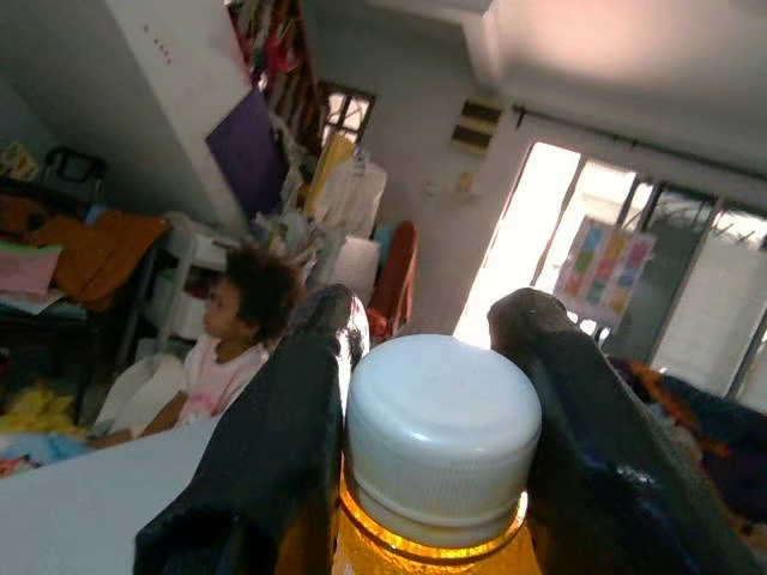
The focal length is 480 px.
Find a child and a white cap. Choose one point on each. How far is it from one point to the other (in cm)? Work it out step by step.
Child: at (252, 302), depth ~ 104.1 cm
White cap: at (444, 413), depth ~ 6.5 cm
Gap in the image plane ~ 28.7 cm
Depth gap = 104.1 - 6.5 = 97.6 cm
Straight-line distance = sqrt(gap in the image plane**2 + depth gap**2) = sqrt(28.7**2 + 97.6**2) = 101.7 cm
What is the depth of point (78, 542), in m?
0.317
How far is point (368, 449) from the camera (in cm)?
6.5
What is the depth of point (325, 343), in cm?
7.4
